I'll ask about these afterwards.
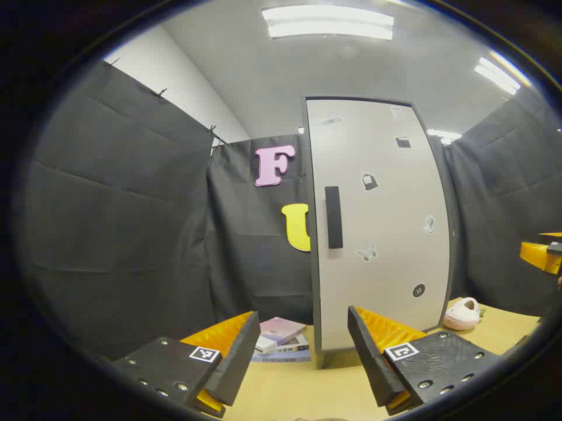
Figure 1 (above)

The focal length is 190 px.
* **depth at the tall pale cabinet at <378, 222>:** 15.1 inches.
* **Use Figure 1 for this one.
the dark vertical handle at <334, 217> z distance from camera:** 15.3 inches.
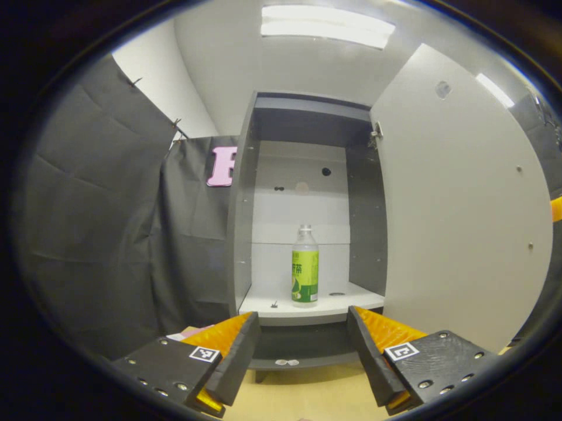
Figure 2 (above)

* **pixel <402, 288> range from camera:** 11.9 inches.
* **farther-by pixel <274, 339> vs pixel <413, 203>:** 7.0 inches.
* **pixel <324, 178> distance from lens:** 28.3 inches.
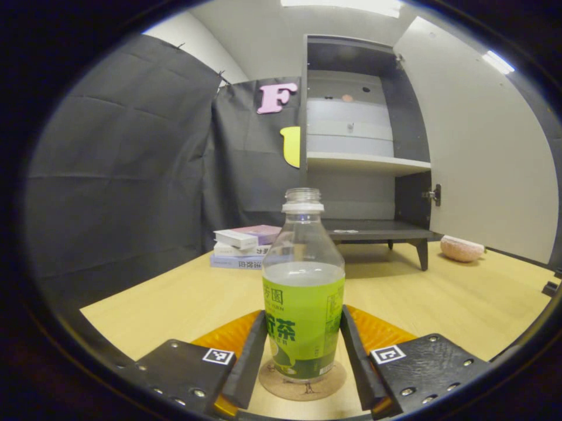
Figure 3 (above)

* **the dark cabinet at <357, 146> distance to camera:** 26.3 inches.
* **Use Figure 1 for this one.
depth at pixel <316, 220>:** 16.2 inches.
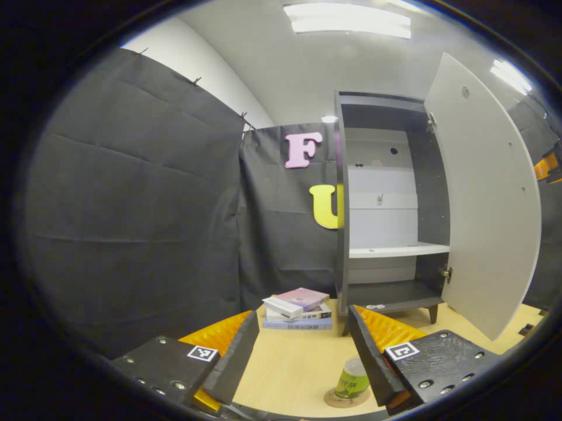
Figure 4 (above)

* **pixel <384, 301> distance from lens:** 18.6 inches.
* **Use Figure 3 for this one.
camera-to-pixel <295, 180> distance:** 40.1 inches.
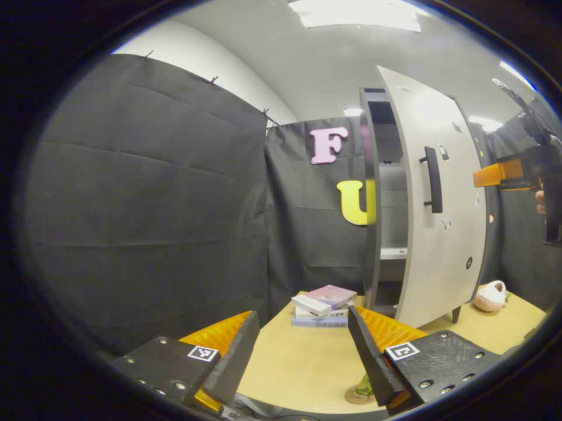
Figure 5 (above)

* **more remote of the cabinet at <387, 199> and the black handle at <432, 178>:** The cabinet.
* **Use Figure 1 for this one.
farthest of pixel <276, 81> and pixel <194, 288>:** Pixel <276, 81>.
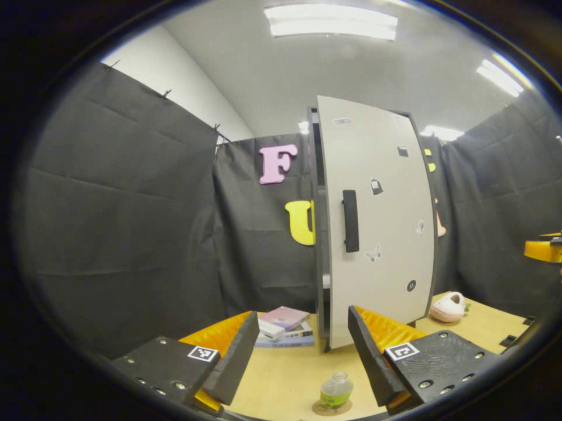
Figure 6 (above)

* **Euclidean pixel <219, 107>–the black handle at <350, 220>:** 103.4 inches.
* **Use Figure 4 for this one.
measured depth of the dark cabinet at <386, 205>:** 29.1 inches.
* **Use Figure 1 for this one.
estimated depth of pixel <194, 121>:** 44.6 inches.
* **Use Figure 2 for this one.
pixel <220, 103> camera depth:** 92.8 inches.
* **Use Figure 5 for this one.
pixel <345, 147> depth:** 48.6 inches.
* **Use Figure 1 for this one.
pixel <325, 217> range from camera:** 15.9 inches.
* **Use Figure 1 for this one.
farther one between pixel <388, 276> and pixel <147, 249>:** Pixel <147, 249>.
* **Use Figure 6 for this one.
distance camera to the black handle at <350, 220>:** 15.6 inches.
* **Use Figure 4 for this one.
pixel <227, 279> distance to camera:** 41.4 inches.
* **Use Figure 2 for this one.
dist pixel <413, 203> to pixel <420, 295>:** 8.2 inches.
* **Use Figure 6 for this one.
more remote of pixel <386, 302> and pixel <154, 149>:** Pixel <154, 149>.
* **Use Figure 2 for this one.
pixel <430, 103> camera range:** 8.2 inches.
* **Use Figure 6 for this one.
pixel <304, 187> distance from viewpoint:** 49.1 inches.
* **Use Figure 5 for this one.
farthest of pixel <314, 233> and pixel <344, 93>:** Pixel <344, 93>.
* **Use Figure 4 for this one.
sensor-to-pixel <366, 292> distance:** 23.3 inches.
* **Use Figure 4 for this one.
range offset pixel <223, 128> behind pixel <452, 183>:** 31.4 inches.
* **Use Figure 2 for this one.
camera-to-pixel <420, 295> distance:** 9.5 inches.
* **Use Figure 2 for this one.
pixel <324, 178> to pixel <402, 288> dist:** 21.2 inches.
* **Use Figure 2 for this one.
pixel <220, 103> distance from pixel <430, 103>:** 117.3 inches.
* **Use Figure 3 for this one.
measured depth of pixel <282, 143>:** 41.9 inches.
